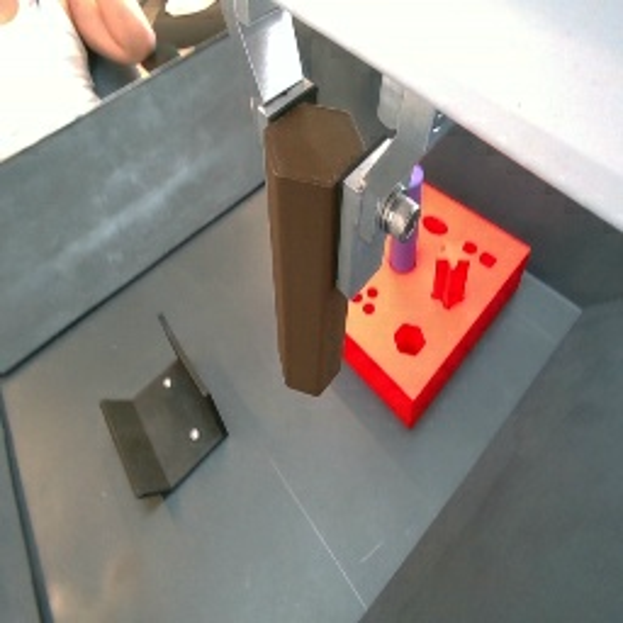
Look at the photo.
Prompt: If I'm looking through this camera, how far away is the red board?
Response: 43.1 cm

